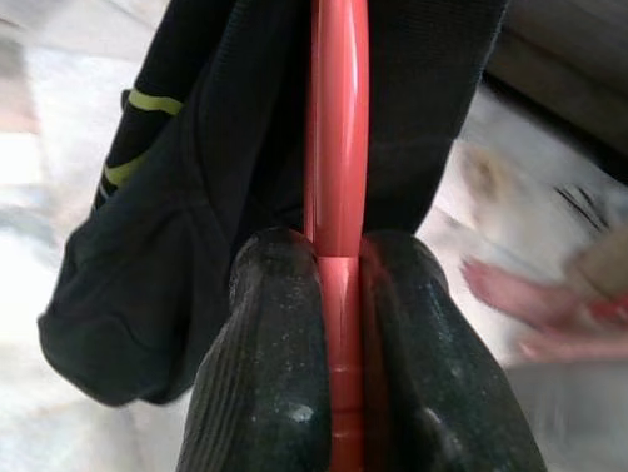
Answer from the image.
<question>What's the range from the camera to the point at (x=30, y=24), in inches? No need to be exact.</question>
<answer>Approximately 37 inches</answer>
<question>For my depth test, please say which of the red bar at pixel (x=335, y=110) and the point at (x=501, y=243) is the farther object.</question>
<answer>The point at (x=501, y=243)</answer>
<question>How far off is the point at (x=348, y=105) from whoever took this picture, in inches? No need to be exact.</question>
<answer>Approximately 3 inches</answer>
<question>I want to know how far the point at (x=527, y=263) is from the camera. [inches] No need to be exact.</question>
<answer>Approximately 44 inches</answer>
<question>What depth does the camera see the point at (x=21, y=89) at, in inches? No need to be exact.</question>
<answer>Approximately 35 inches</answer>
